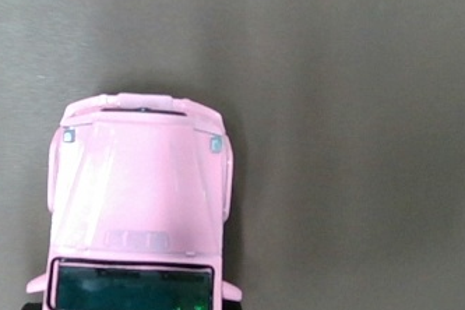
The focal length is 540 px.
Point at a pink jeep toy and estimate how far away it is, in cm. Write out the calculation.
Position in the image: (141, 164)
Opposite edges: (48, 204), (228, 209)
Size in the image = √((228 − 48)² + (209 − 204)²) = 180 px
Actual size ≈ 4.8 cm
Depth = focal length × actual size ÷ size in the image = 540 × 4.8 ÷ 180 = 14.4 cm
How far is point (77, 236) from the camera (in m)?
0.139
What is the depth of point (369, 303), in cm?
18.6
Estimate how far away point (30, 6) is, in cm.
17.8
